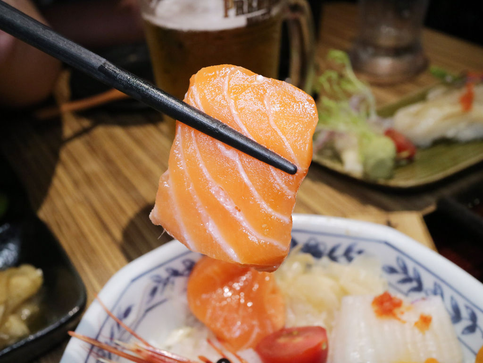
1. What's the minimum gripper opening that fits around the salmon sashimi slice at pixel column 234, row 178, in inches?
That'd be about 1.5 inches.
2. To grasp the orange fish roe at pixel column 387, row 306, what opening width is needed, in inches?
0.4 inches or so.
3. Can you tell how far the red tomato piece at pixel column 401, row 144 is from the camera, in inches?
Approximately 12.4 inches.
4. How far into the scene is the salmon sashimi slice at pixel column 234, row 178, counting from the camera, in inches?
About 6.0 inches.
